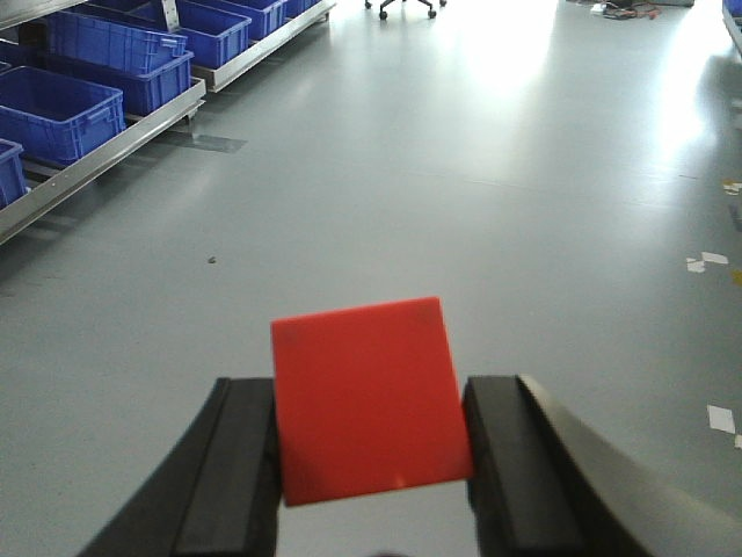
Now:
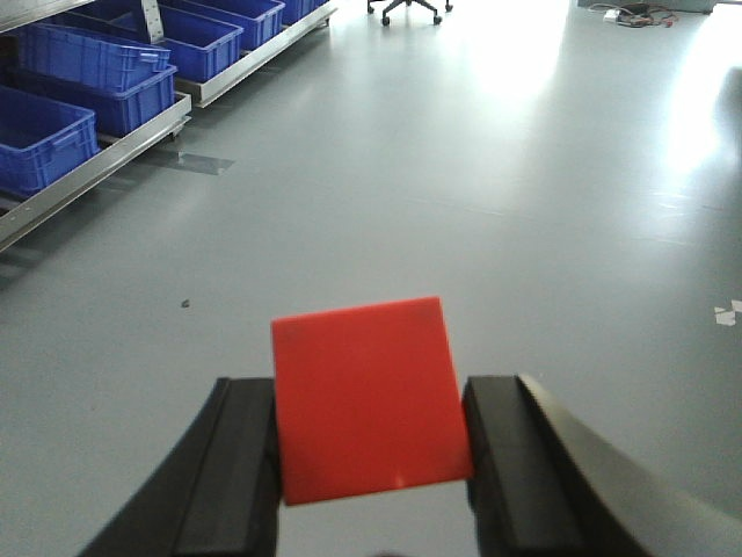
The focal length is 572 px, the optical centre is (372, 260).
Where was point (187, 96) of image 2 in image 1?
[201, 81]
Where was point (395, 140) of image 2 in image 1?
[397, 122]
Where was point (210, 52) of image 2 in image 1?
[222, 40]
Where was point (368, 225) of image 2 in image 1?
[373, 195]
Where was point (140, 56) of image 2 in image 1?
[162, 41]
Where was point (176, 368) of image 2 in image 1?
[207, 313]
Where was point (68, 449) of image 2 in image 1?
[116, 378]
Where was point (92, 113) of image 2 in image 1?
[120, 92]
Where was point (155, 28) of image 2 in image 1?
[172, 17]
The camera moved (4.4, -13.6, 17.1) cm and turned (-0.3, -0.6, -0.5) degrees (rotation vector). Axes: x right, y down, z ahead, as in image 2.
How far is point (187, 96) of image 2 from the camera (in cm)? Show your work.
In image 1: (201, 81)
Lens distortion: small
Without the rotation = (201, 81) rotated by (0.3, 0.6, 0.5) degrees = (209, 77)
Parallax in x = 209 - 187 = 22 px
Pixels from centre = 209 - 372 = -163 px
Depth = (focal length * move right - pixels from centre * move ahead) / parallax = (572 * 4.4 - (-163) * 17.1) / 22 = (2516.8 - (-2787.3)) / 22 = 5304.1 / 22 = 241.1 cm
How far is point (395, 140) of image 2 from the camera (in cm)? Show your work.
In image 1: (397, 122)
Lens distortion: small
Without the rotation = (397, 122) rotated by (0.3, 0.6, 0.5) degrees = (404, 119)
Parallax in y = 119 - 140 = -21 px
Pixels from centre = 119 - 260 = -141 px
Depth = (focal length * move down - pixels from centre * move ahead) / parallax = (572 * (-13.6) - (-141) * 17.1) / (-21) = (-7779.2 - (-2411.1)) / (-21) = -5368.1 / (-21) = 255.6 cm
